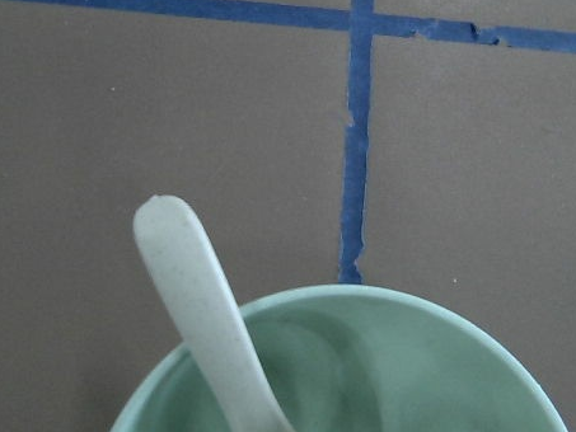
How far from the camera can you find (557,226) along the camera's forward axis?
0.772 ft

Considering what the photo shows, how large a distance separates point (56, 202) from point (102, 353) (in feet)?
0.199

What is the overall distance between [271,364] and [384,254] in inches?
2.42

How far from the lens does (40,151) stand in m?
0.232

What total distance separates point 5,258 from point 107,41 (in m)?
0.096

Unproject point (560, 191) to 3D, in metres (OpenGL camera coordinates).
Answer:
(0.111, 0.010, -0.239)

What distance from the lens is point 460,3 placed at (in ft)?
0.847

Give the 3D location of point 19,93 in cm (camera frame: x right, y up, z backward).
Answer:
(-10.6, 4.8, -23.8)

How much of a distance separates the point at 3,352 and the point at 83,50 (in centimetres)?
12.3

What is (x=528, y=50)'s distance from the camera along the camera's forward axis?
0.834ft

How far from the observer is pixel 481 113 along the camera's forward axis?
0.807 feet

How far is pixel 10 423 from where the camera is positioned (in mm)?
207

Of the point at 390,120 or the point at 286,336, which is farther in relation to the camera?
the point at 390,120

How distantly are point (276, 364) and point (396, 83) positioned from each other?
12.5 centimetres

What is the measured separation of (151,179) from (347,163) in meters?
0.078

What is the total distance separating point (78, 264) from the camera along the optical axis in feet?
0.729

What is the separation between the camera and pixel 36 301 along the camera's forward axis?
21.8 cm

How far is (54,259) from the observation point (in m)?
0.222

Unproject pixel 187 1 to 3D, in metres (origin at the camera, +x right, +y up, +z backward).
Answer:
(-0.042, 0.089, -0.252)

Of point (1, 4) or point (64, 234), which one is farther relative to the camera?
point (1, 4)
